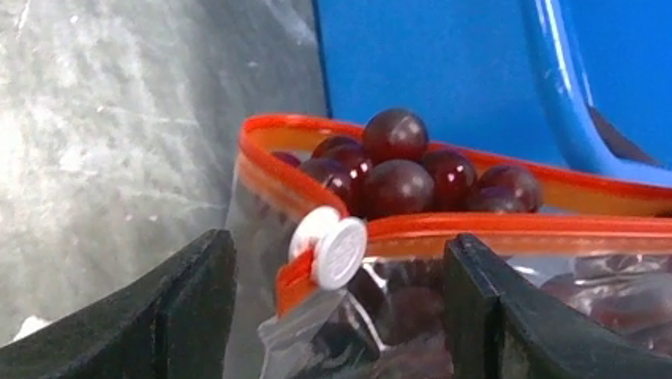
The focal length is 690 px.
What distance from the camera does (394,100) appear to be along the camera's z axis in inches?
11.16

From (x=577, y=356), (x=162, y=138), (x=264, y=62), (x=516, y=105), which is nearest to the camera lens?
(x=577, y=356)

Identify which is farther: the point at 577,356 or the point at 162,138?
the point at 162,138

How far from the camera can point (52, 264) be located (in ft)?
0.691

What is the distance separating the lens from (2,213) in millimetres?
203

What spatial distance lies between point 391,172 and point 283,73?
0.146 metres

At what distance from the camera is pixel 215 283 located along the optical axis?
0.120 meters

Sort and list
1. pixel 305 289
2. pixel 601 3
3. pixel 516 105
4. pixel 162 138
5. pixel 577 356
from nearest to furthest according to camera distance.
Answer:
1. pixel 577 356
2. pixel 305 289
3. pixel 516 105
4. pixel 162 138
5. pixel 601 3

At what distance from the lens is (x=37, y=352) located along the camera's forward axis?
0.088 meters

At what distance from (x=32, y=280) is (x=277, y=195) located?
0.282ft

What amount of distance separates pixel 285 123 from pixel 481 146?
7.3 cm

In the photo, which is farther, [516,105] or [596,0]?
[596,0]

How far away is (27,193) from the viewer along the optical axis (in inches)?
8.26

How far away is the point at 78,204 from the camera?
0.221 meters

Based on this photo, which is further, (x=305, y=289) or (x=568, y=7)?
(x=568, y=7)

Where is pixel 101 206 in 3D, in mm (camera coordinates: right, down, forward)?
(-76, 5, 227)

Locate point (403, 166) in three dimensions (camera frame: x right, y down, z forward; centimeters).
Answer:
(1.8, -0.6, 17.8)

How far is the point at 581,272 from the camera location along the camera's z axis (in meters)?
0.159

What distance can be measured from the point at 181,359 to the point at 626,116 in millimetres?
532

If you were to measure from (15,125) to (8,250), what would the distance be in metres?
0.039

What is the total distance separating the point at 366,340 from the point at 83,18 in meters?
0.158

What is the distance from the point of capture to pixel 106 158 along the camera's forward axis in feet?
0.763

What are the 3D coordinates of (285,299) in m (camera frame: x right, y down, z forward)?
(-0.011, 0.024, 0.150)
